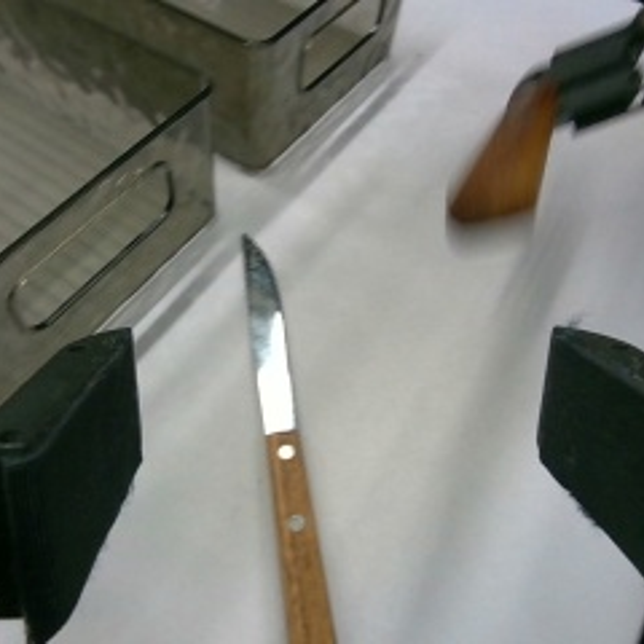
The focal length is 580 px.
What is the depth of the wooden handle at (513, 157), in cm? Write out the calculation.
Actual size ≈ 2.1 cm
Edge pixels: (490, 143), (541, 173)
Size in the image = √((541 - 490)² + (173 - 143)²) = 59 px
Depth = focal length × actual size / size in the image = 580 × 2.1 / 59 = 20.6 cm
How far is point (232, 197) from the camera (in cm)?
30.7
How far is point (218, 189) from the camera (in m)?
0.310
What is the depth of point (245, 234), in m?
0.292
